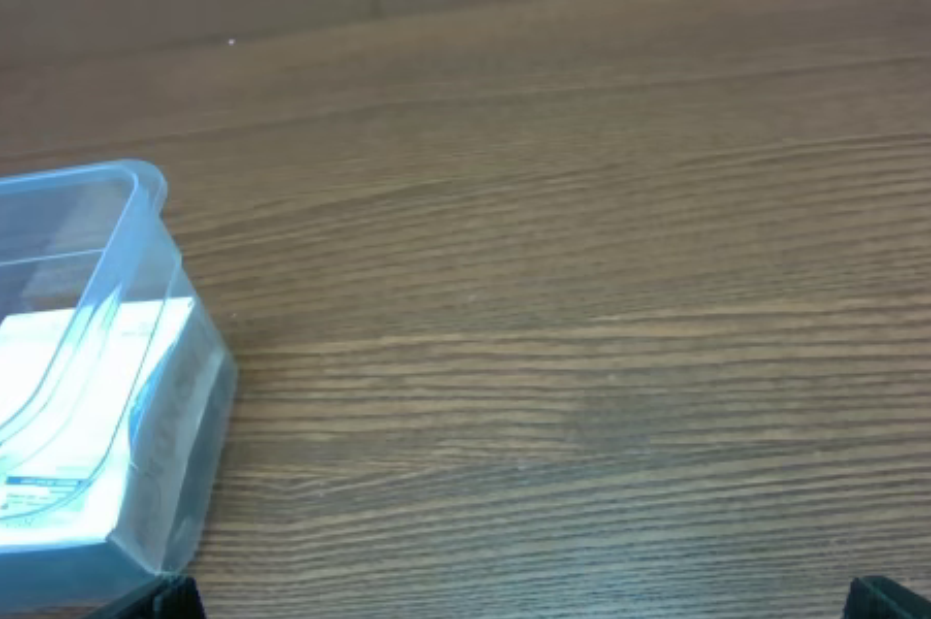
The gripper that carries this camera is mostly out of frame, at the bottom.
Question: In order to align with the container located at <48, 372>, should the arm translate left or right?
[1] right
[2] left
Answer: 2

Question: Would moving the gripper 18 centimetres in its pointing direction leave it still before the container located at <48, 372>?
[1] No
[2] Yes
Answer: 1

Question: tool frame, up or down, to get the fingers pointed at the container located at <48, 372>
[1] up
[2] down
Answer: 2

